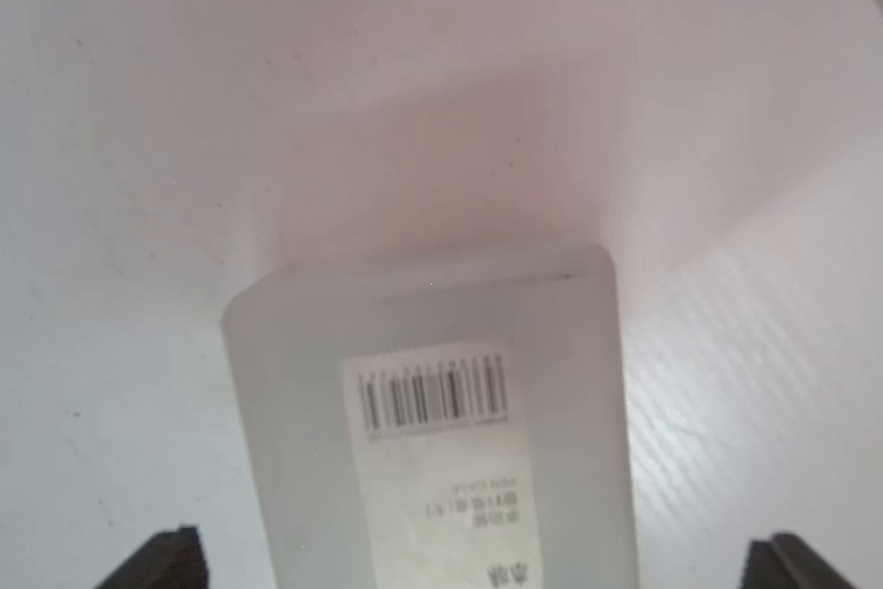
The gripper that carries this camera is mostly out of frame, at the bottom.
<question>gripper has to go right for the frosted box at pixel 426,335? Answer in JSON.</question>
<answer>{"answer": false}</answer>
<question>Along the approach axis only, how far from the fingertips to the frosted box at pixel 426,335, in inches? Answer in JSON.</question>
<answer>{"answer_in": 1.1}</answer>
